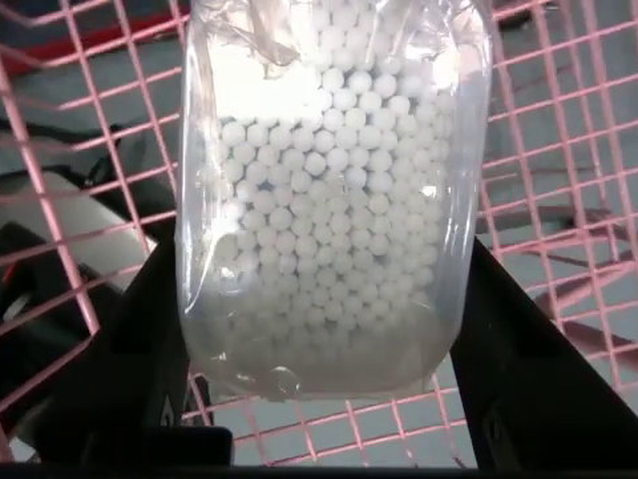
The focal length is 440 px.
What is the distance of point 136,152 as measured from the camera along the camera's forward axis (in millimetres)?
788

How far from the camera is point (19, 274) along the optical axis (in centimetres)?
64.5

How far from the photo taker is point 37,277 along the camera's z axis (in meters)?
0.643

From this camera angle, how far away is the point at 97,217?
2.023 feet
